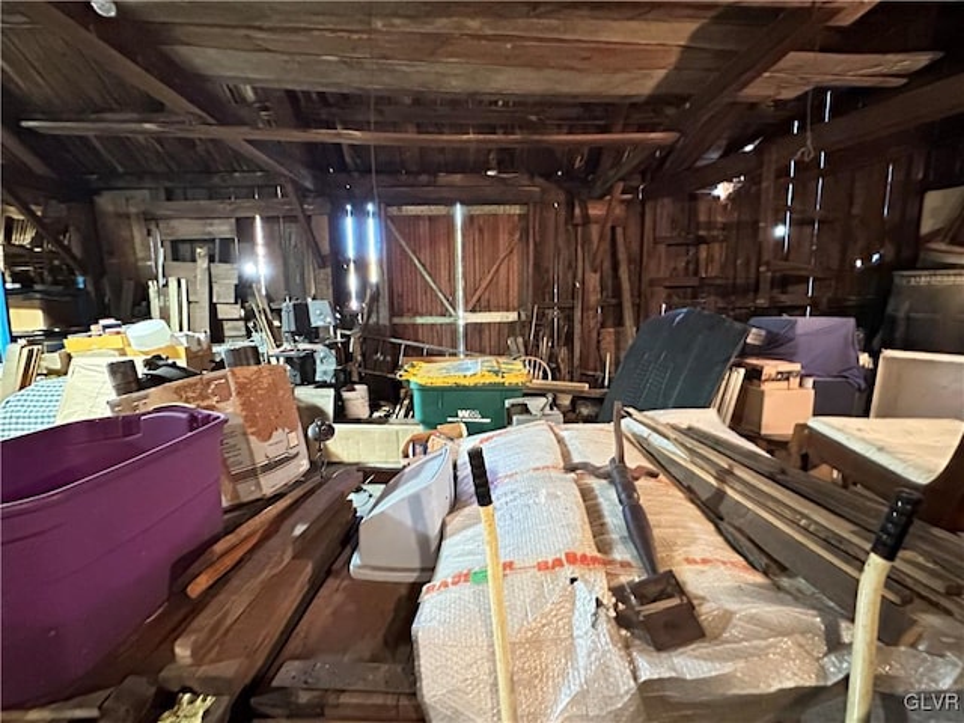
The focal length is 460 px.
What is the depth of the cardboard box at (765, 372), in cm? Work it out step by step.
Endpoints: (738, 365), (801, 370)
Actual size ≈ 40.6 cm
Size in the image = √((801 - 738)² + (370 - 365)²) = 63 px
Distance = focal length × actual size / size in the image = 460 × 40.6 / 63 = 296.4 cm
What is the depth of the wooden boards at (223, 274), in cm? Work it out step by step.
Endpoints: (210, 273), (238, 273)
Actual size ≈ 33.9 cm
Size in the image = 238 - 210 = 28 px
Distance = focal length × actual size / size in the image = 460 × 33.9 / 28 = 556.9 cm
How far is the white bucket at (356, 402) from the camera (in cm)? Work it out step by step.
Endpoints: (356, 383), (356, 420)
Actual size ≈ 36.1 cm
Size in the image = 420 - 383 = 37 px
Distance = focal length × actual size / size in the image = 460 × 36.1 / 37 = 448.8 cm
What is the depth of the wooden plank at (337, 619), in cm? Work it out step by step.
Endpoints: (276, 656), (411, 656)
Actual size ≈ 31.3 cm
Size in the image = 411 - 276 = 135 px
Distance = focal length × actual size / size in the image = 460 × 31.3 / 135 = 106.7 cm
